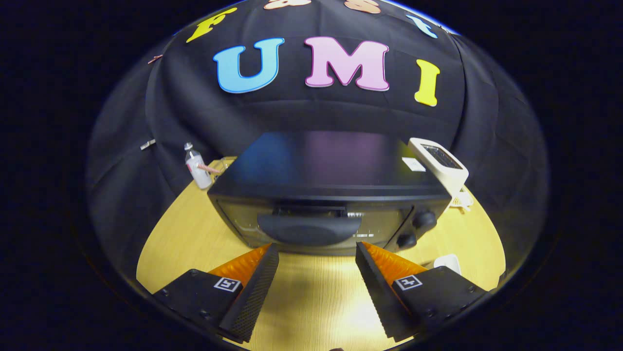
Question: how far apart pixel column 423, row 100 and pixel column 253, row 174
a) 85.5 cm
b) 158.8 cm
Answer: a)

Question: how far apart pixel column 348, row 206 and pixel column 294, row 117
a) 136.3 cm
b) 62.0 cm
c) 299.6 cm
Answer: b)

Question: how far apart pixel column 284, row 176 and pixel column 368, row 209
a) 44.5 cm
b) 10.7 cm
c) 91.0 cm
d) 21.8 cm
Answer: b)

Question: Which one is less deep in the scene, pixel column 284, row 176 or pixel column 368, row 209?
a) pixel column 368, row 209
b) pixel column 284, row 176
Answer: a)

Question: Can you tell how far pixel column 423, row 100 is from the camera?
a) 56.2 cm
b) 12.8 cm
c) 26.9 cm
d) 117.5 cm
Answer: a)

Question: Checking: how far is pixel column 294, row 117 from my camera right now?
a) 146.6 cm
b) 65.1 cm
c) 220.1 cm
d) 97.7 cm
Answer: b)

